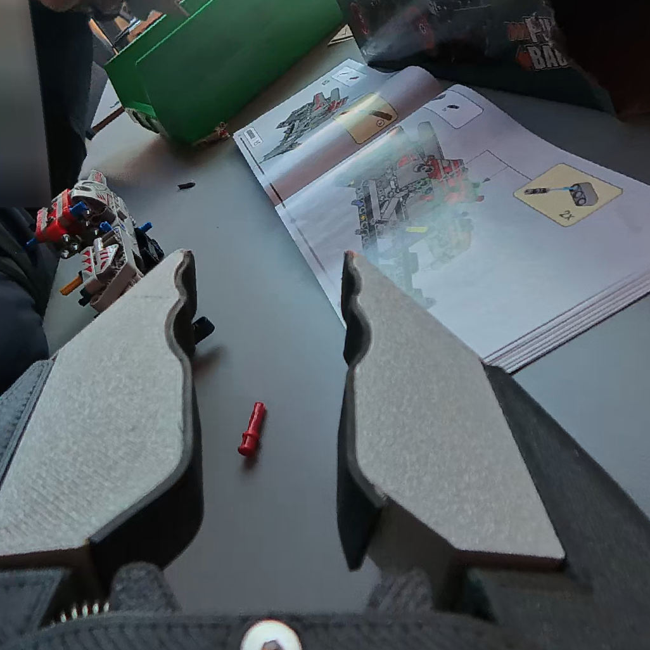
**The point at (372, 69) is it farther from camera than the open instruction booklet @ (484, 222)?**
Yep

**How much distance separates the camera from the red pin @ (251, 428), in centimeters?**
Roughly 21.5 cm from the viewpoint.

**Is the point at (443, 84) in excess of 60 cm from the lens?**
Nope

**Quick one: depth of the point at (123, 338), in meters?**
Maybe 0.095 m.

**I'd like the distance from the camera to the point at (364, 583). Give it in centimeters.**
Roughly 16.1 cm.

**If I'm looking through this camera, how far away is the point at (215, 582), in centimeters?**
Roughly 18.3 cm.

